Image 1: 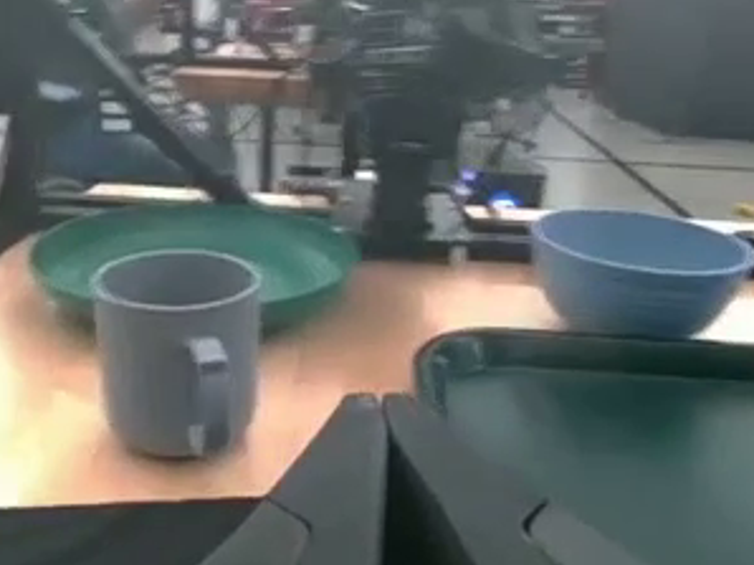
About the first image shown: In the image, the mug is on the left.
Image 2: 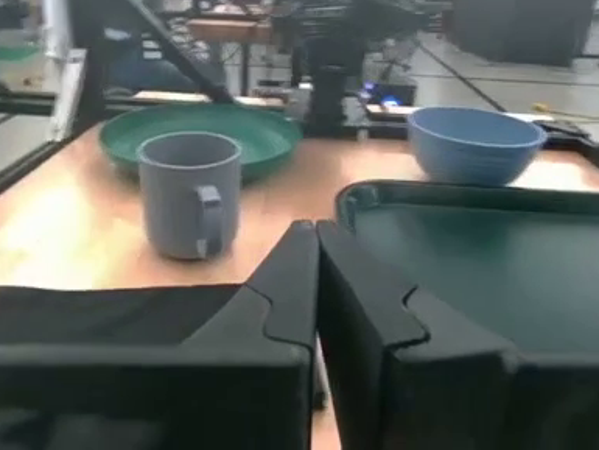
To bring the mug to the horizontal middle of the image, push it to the right.
